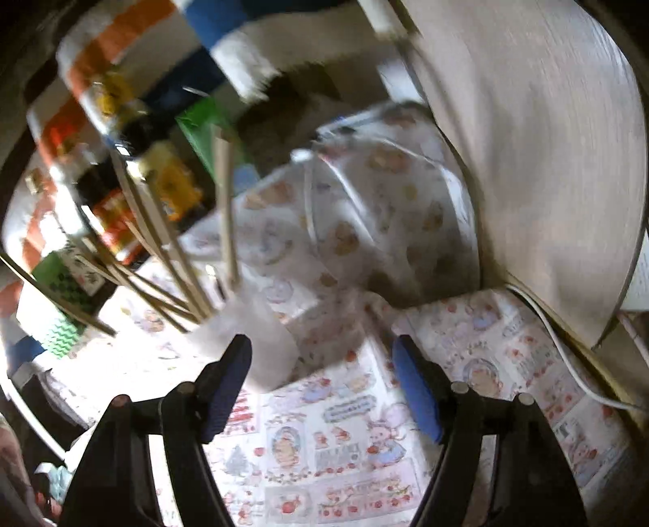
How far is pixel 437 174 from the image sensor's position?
0.23 m

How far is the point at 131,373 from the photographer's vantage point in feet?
1.03

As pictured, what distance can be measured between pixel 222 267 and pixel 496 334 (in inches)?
10.31

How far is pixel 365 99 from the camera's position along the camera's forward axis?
0.883 ft

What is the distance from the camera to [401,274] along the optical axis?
0.863ft

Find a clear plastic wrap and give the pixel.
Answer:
(385, 211)

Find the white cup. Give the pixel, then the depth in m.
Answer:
(260, 345), 0.197 m

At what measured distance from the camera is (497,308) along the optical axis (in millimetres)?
179

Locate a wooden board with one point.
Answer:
(527, 162)

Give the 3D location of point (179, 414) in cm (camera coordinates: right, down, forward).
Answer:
(-4.2, 4.2, 5.6)

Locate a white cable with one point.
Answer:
(568,365)

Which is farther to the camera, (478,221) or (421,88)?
(478,221)

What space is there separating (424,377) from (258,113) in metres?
0.33

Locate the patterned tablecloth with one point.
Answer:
[325, 446]

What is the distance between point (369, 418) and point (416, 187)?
0.22m

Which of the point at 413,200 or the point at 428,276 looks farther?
the point at 428,276

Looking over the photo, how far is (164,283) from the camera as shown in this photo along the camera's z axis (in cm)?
24.5

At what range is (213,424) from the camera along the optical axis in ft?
0.22

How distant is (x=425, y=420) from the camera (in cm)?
7.0

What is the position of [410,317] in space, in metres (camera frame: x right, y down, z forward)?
(0.075, 0.038, 0.202)

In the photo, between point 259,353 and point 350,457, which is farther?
point 259,353

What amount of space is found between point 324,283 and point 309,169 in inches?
4.97
